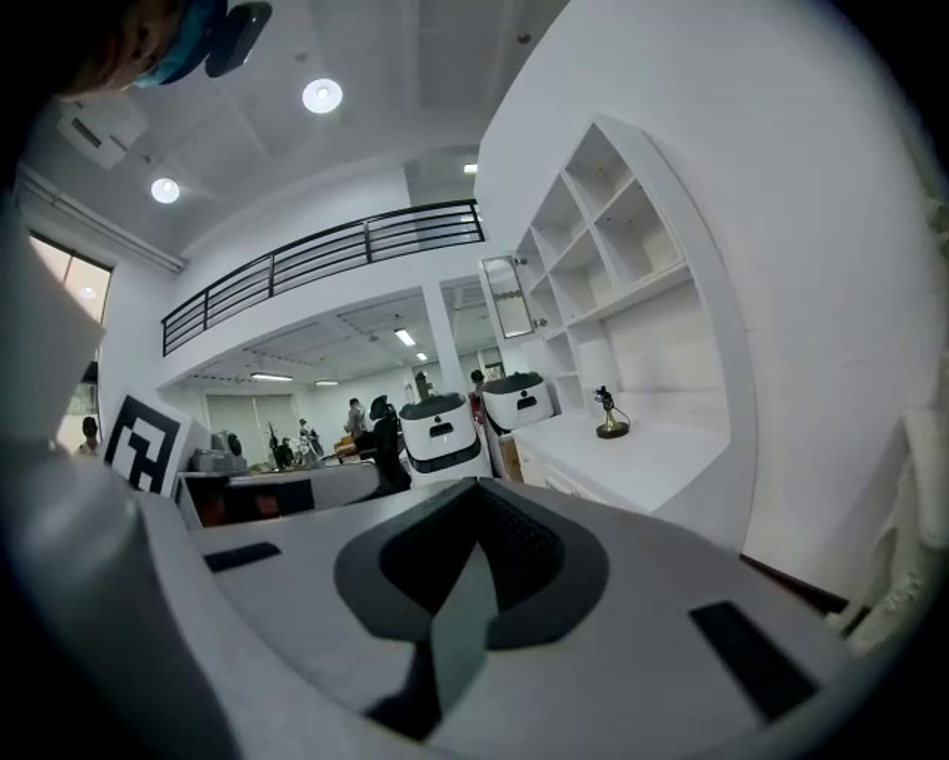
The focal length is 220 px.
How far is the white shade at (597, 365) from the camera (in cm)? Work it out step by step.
Actual size: about 16.4 cm
Endpoints: (595, 340), (600, 385)
Size in the image = sqrt((600 - 595)^2 + (385 - 340)^2) = 45 px
Depth = focal length * actual size / size in the image = 220 * 16.4 / 45 = 80.2 cm
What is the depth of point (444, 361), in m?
2.435
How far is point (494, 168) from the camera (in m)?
1.822
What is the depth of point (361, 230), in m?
2.561
